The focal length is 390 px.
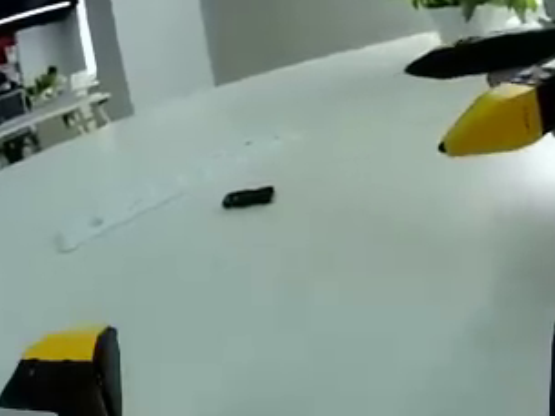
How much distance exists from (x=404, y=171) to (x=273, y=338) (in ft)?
0.625

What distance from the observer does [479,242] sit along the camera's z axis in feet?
0.661

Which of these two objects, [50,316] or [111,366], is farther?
[50,316]

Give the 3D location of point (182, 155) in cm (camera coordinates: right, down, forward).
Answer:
(-11.9, -6.3, 46.9)

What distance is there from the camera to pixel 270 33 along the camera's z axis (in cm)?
285.6

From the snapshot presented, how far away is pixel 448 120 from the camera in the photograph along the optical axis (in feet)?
1.299

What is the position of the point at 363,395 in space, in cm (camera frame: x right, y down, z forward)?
(3.1, 7.5, 13.8)

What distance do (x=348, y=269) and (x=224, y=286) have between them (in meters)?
0.072

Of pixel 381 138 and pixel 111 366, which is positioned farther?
pixel 381 138

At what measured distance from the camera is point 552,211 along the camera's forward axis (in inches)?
8.02

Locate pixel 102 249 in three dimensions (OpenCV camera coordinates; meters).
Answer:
(-0.140, 0.037, 0.288)

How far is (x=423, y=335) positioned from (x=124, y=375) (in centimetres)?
14.2

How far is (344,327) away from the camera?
174 mm

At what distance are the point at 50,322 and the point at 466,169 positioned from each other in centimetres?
32.6

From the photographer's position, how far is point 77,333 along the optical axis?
10.1 cm

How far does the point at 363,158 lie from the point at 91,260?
0.251 m

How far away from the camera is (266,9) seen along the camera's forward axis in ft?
9.087

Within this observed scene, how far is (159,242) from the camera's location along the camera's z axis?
11.13 inches

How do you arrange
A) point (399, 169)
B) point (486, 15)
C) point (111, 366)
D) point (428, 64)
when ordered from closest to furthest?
point (111, 366), point (428, 64), point (399, 169), point (486, 15)

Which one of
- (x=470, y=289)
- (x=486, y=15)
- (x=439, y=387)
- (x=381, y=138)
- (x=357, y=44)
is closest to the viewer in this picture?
(x=439, y=387)

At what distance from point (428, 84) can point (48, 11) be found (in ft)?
20.379

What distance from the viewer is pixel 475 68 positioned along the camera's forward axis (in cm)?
21.9

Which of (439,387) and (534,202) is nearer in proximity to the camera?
(439,387)
